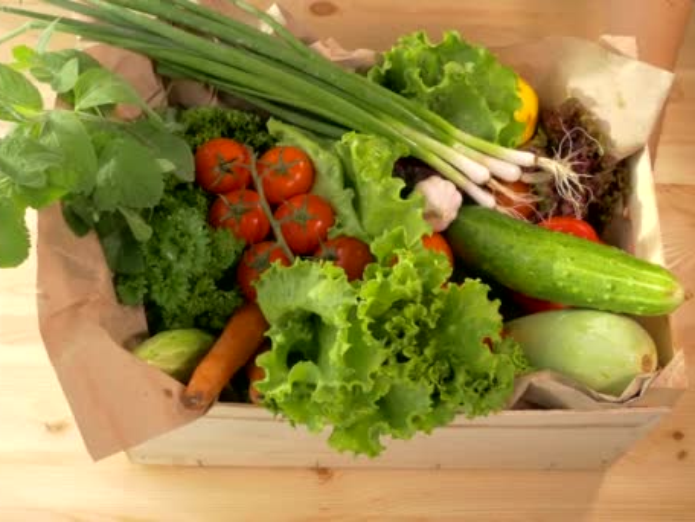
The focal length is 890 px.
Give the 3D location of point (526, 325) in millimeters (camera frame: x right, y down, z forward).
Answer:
(186, 67, 919)

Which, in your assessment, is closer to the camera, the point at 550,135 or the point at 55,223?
the point at 55,223

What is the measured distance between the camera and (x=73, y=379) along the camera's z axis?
770mm

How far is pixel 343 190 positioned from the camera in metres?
0.92

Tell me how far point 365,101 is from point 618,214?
0.32 metres

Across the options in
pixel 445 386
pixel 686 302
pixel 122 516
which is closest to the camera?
pixel 445 386

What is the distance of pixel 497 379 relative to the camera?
78 centimetres

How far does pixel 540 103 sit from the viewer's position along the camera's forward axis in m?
1.09

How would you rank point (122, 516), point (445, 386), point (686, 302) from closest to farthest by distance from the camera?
point (445, 386)
point (122, 516)
point (686, 302)

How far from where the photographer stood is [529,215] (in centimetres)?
102

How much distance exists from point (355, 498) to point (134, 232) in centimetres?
35

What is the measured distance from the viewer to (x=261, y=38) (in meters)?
0.95

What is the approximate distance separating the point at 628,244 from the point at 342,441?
16.9 inches

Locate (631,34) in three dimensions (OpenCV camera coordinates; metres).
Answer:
(0.33, -0.26, 1.03)

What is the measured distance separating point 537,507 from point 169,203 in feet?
1.60

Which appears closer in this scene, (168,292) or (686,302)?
(168,292)

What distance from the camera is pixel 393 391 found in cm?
77

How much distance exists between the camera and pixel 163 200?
870 mm

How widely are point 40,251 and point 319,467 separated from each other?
1.18ft

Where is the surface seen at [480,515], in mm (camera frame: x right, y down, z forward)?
(138, 263, 921)

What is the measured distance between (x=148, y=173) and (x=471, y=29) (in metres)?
0.65

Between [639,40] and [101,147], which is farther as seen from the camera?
[639,40]

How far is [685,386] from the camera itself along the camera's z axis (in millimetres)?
805
